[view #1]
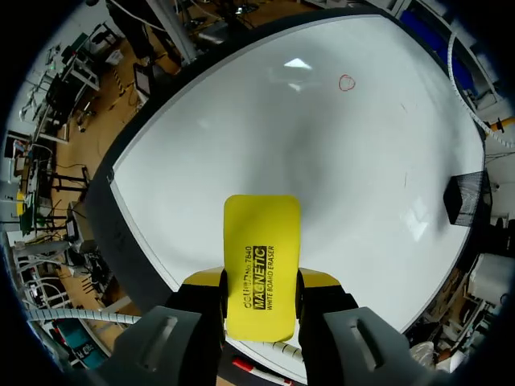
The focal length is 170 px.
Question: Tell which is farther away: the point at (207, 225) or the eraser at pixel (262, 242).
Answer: The point at (207, 225) lies farther out.

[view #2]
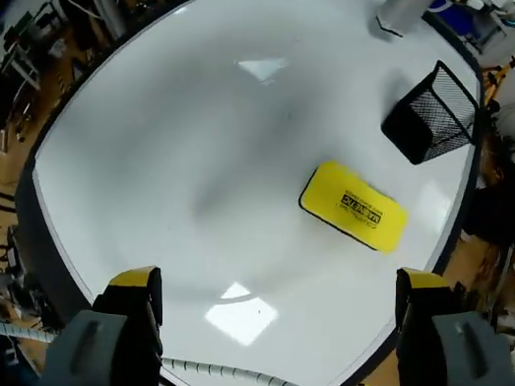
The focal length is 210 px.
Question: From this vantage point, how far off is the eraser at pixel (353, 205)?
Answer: Depth: 17.4 centimetres.

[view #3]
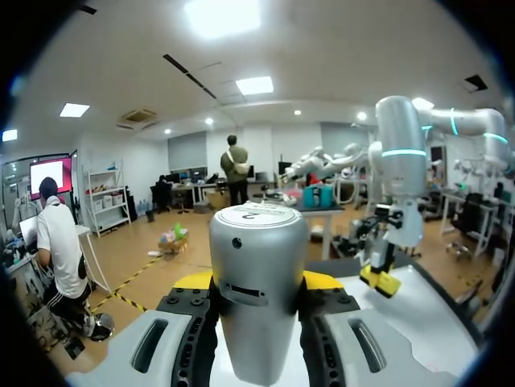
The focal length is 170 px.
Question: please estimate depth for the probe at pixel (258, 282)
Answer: Looks like 6.8 centimetres.

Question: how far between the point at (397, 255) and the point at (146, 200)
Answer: ~574.7 centimetres

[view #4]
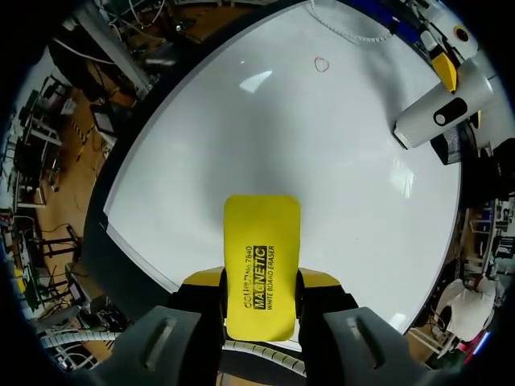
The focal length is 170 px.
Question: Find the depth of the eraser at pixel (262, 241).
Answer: Close to 10.2 centimetres.

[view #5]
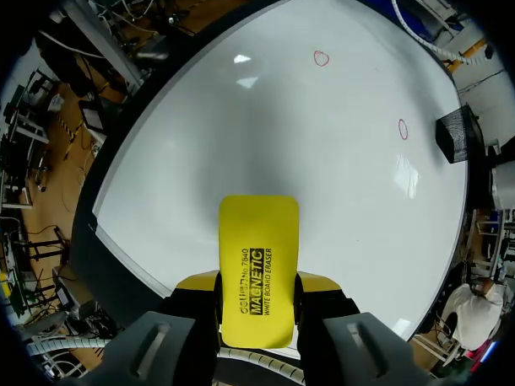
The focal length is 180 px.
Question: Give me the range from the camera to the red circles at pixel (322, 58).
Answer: The depth is 19.5 centimetres.

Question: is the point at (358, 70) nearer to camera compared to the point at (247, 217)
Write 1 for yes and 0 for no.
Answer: 0

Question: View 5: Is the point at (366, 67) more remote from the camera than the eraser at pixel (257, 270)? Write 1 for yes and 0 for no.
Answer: 1

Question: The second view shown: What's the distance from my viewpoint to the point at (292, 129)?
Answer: It's 21.2 centimetres away.

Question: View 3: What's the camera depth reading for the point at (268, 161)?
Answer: It's roughly 492.0 centimetres from the lens.

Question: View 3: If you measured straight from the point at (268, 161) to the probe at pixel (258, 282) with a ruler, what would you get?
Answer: Roughly 499.1 centimetres in a straight line.

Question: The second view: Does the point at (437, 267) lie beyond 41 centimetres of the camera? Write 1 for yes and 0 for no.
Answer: 0

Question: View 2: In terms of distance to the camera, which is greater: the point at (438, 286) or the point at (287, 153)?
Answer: The point at (287, 153), I'd say.

